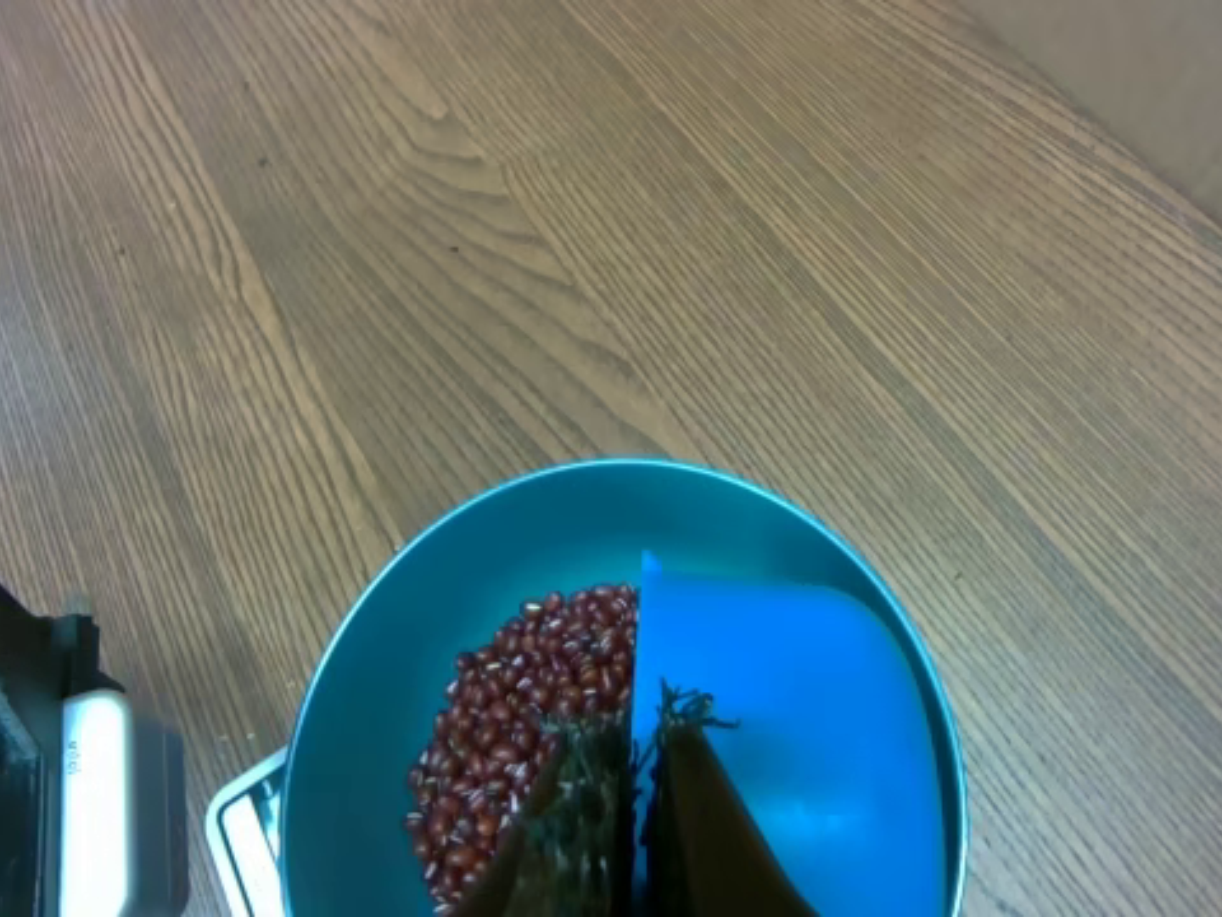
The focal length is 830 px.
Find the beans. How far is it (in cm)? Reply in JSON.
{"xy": [512, 727], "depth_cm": 25.2}
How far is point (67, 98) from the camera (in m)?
0.463
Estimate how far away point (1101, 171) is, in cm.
38.3
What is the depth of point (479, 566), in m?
0.251
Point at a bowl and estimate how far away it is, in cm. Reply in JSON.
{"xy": [370, 689], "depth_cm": 23.4}
